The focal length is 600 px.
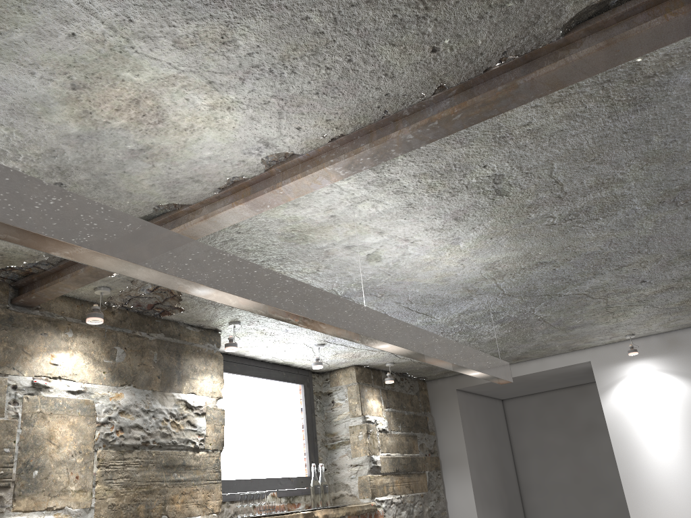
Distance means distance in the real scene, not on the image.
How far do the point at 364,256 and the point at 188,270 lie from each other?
1.44 meters

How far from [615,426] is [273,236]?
3.93 metres

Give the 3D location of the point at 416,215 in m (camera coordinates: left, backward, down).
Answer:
(-0.29, -2.43, -0.18)

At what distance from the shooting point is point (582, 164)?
217 cm

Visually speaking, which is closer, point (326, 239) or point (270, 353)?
point (326, 239)

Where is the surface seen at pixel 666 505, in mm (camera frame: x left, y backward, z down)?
(-2523, -4705, 1939)

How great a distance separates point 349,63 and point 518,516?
6080mm

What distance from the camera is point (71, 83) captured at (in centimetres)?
151

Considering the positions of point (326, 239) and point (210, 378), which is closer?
point (326, 239)

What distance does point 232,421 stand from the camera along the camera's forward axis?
162 inches

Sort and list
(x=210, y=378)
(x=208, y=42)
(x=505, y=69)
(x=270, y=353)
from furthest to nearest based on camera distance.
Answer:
(x=270, y=353)
(x=210, y=378)
(x=505, y=69)
(x=208, y=42)

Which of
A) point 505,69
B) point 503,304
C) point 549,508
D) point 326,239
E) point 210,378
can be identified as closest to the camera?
point 505,69

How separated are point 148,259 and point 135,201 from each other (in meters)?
0.85

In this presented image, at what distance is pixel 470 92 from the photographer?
1.67 metres

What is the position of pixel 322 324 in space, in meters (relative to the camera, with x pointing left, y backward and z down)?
(0.07, -1.87, 0.20)

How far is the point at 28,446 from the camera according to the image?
251cm

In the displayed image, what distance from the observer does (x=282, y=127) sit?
178 cm

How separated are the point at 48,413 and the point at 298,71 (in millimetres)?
1976

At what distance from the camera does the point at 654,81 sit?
1.74 meters

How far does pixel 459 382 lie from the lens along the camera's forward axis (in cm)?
589

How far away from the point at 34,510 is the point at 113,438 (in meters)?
0.46

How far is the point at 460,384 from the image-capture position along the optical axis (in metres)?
5.88

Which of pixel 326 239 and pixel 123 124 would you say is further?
pixel 326 239
